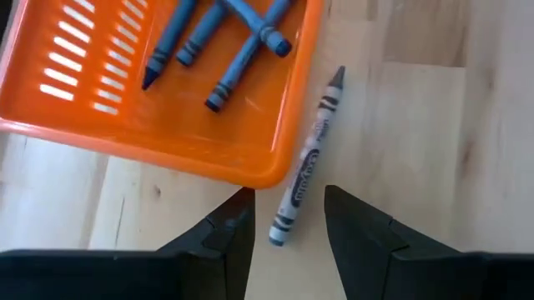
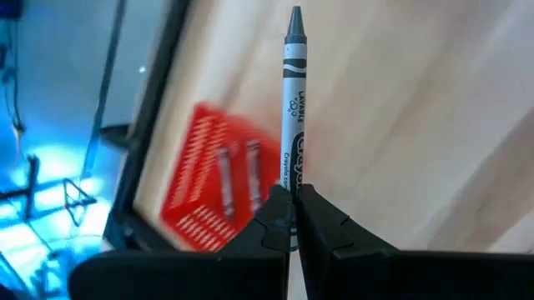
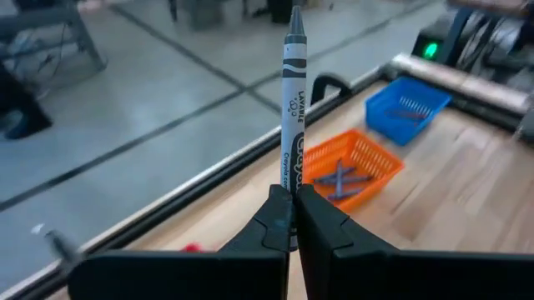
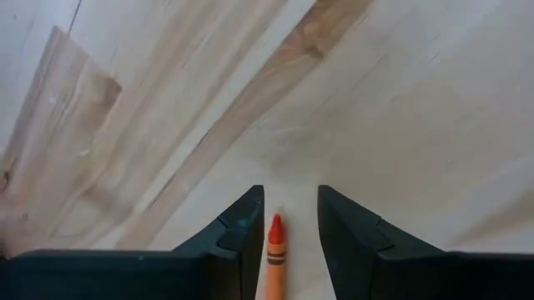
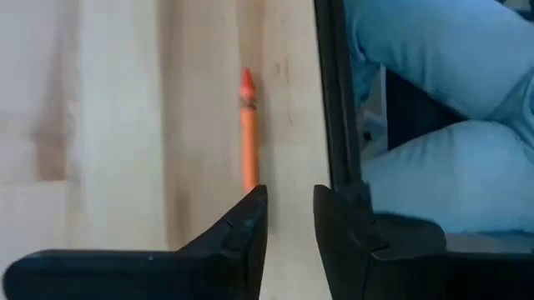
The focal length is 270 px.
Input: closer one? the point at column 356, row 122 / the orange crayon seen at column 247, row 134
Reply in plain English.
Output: Of the point at column 356, row 122 and the orange crayon seen at column 247, row 134, the shallower in depth is the orange crayon seen at column 247, row 134.
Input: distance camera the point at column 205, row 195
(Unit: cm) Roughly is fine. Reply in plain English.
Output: The point at column 205, row 195 appears at a camera distance of 14 centimeters.
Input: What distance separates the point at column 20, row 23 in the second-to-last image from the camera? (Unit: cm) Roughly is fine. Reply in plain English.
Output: Looking through the camera, the point at column 20, row 23 in the second-to-last image is about 13 centimeters away.
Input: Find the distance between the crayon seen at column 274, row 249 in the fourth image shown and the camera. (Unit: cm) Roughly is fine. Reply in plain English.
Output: The estimated depth of the crayon seen at column 274, row 249 in the fourth image shown from the camera is 13 centimeters.
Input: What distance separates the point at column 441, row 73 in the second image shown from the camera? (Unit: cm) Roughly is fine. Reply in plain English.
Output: The camera is separated from the point at column 441, row 73 in the second image shown by 20 centimeters.
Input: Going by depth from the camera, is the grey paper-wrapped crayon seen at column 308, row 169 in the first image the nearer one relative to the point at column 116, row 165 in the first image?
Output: yes
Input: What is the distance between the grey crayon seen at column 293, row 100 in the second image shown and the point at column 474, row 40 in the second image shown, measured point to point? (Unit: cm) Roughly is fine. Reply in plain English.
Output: The 3D distance between the grey crayon seen at column 293, row 100 in the second image shown and the point at column 474, row 40 in the second image shown comes to 18 centimeters.
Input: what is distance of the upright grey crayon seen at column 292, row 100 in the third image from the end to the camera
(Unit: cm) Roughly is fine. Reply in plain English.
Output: Relative to the camera, the upright grey crayon seen at column 292, row 100 in the third image from the end sits at a depth of 9 centimeters.
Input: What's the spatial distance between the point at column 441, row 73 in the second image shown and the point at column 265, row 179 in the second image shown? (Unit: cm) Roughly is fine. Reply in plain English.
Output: As the crow flies, the point at column 441, row 73 in the second image shown to the point at column 265, row 179 in the second image shown is 18 centimeters.
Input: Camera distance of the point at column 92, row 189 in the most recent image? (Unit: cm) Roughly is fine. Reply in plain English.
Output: Measured from the camera, the point at column 92, row 189 in the most recent image is 13 centimeters away.
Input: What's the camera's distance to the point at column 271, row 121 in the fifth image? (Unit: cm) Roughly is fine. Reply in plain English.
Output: From the lens, the point at column 271, row 121 in the fifth image is about 16 centimeters away.
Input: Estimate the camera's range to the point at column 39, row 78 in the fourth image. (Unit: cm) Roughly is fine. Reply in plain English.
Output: The range from the camera to the point at column 39, row 78 in the fourth image is 14 centimeters.
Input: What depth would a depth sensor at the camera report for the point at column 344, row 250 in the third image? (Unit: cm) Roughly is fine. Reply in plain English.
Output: The z-distance from the camera to the point at column 344, row 250 in the third image is 6 centimeters.
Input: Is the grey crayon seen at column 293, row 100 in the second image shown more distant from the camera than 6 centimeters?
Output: yes
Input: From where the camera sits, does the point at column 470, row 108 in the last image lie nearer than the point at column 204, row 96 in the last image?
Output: no
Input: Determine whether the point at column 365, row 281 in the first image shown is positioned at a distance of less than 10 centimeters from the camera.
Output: yes
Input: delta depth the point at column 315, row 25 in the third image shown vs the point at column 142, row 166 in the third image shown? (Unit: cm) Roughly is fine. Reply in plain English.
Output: The point at column 315, row 25 in the third image shown is more remote from the camera than the point at column 142, row 166 in the third image shown by 173 centimeters.
